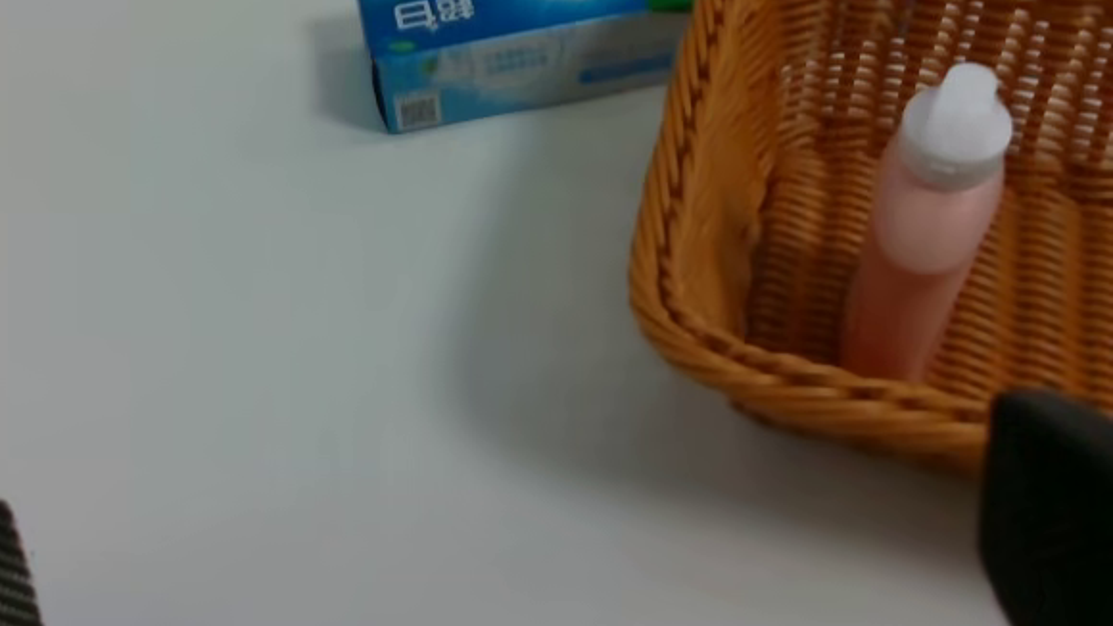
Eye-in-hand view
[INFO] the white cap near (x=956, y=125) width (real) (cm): 3.0
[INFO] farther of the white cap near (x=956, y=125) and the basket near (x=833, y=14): basket
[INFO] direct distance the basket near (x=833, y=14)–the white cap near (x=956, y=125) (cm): 9.5
